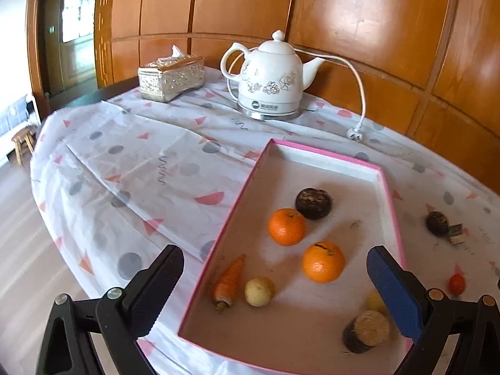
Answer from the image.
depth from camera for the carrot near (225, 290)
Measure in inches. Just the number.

6.4

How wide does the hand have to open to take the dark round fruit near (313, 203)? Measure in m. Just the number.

0.044

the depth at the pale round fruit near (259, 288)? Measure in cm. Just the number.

16.7

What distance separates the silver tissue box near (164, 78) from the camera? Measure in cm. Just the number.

46.3

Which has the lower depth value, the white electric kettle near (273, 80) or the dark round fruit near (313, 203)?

dark round fruit

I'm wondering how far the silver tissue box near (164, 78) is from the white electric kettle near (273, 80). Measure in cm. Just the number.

28.5

